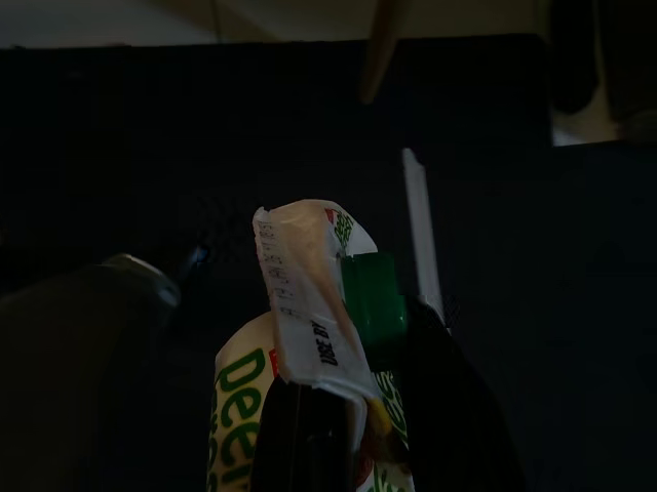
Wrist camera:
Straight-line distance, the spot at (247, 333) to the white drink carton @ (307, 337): 6.7 cm.
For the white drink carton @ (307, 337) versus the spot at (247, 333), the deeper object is the spot at (247, 333).
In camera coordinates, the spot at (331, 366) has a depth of 6.6 cm.
